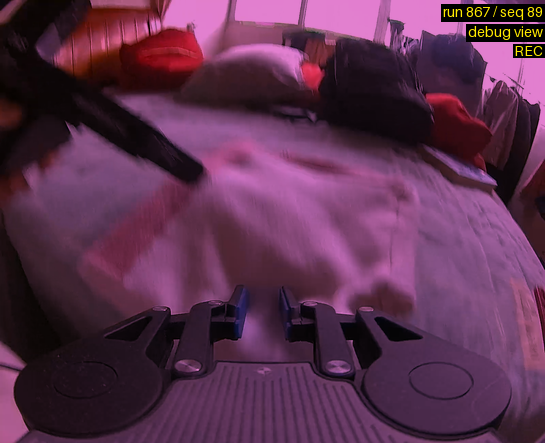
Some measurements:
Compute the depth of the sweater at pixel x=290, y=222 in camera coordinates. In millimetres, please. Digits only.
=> 197
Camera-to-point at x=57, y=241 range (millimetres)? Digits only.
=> 202
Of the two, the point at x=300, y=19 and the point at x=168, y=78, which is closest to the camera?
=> point at x=168, y=78
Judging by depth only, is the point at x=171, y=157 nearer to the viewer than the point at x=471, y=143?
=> Yep.
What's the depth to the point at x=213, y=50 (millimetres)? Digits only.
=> 2116
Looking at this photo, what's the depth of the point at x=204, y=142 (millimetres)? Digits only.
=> 426
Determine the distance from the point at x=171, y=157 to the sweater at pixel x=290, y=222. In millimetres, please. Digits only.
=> 102
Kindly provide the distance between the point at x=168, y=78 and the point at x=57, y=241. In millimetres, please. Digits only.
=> 960
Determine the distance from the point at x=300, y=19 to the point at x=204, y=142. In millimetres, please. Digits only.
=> 2493
